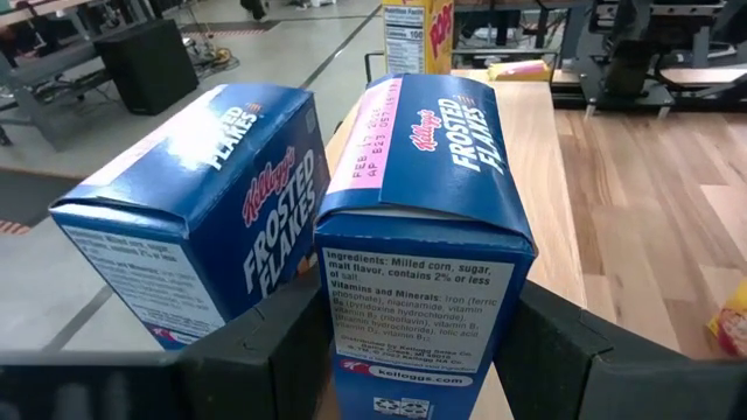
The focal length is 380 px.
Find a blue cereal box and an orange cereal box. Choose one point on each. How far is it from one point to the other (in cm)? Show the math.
Blue cereal box: pixel (426, 252), depth ≈ 7.1 cm
Orange cereal box: pixel (727, 324), depth ≈ 30.8 cm
Gap across the image ≈ 29.3 cm
Depth gap = 30.8 - 7.1 = 23.7 cm
Distance = √(gap across the image² + depth gap²) = √(29.3² + 23.7²) = 37.7 cm
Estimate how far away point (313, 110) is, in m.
0.133
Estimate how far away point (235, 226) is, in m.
0.097
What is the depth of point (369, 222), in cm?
7.2
